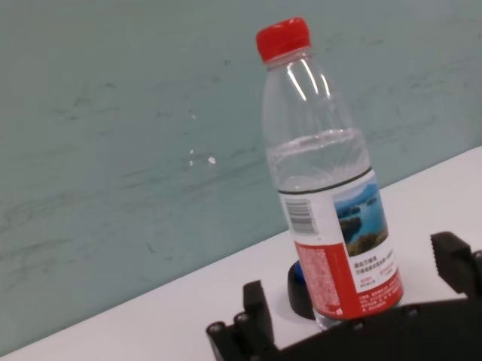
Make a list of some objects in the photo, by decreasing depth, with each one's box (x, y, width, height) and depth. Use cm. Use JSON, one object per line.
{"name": "black round object", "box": [288, 261, 27, 59], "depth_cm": 38.7}
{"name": "clear plastic water bottle", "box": [257, 18, 146, 311], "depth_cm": 27.5}

